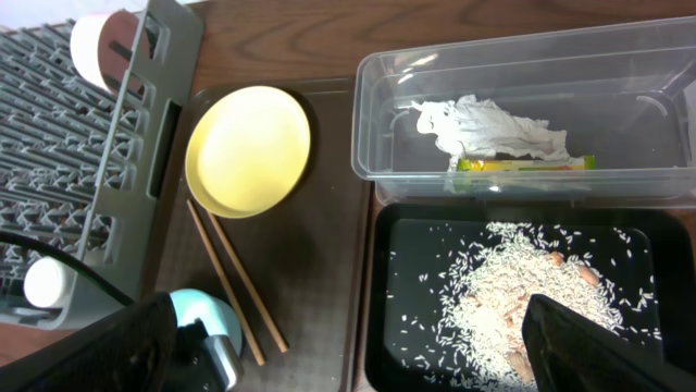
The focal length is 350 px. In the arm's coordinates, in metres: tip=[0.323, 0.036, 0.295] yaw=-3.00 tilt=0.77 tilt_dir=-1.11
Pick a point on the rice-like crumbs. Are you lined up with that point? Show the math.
Rice-like crumbs: pixel (505, 277)
Going straight down, the gripper lands at: (428, 308)
Error right in the picture ~ 0.078 m
Error up in the picture ~ 0.030 m
Picture right, in the arm's axes = (cos(yaw), sin(yaw)) = (cos(-3.00), sin(-3.00)) = (-0.990, -0.141)
Picture up, in the arm's axes = (-sin(yaw), cos(yaw)) = (0.141, -0.990)
Move = error right * picture right + error up * picture up = 0.078 * (-0.990, -0.141) + 0.030 * (0.141, -0.990) = (-0.073, -0.041) m
New position = tip + move = (0.323, 0.036) + (-0.073, -0.041) = (0.250, -0.005) m
Length of the move = sqrt((-0.073)**2 + (-0.041)**2) = 0.084 m
Lined up (within 0.02 m)? 0.084 >= 0.02, so no
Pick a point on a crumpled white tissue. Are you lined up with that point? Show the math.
Crumpled white tissue: pixel (477, 120)
Going straight down, the gripper lands at: (428, 308)
Error right in the picture ~ 0.066 m
Error up in the picture ~ 0.195 m
Picture right, in the arm's axes = (cos(yaw), sin(yaw)) = (cos(-3.00), sin(-3.00)) = (-0.990, -0.141)
Picture up, in the arm's axes = (-sin(yaw), cos(yaw)) = (0.141, -0.990)
Move = error right * picture right + error up * picture up = 0.066 * (-0.990, -0.141) + 0.195 * (0.141, -0.990) = (-0.038, -0.202) m
New position = tip + move = (0.323, 0.036) + (-0.038, -0.202) = (0.285, -0.166) m
Length of the move = sqrt((-0.038)**2 + (-0.202)**2) = 0.206 m
Lined up (within 0.02 m)? 0.206 >= 0.02, so no
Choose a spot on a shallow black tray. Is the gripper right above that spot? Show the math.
Shallow black tray: pixel (653, 251)
Going straight down, the gripper lands at: (428, 308)
Error right in the picture ~ 0.209 m
Error up in the picture ~ 0.053 m
Picture right, in the arm's axes = (cos(yaw), sin(yaw)) = (cos(-3.00), sin(-3.00)) = (-0.990, -0.141)
Picture up, in the arm's axes = (-sin(yaw), cos(yaw)) = (0.141, -0.990)
Move = error right * picture right + error up * picture up = 0.209 * (-0.990, -0.141) + 0.053 * (0.141, -0.990) = (-0.199, -0.082) m
New position = tip + move = (0.323, 0.036) + (-0.199, -0.082) = (0.124, -0.046) m
Length of the move = sqrt((-0.199)**2 + (-0.082)**2) = 0.215 m
Lined up (within 0.02 m)? 0.215 >= 0.02, so no
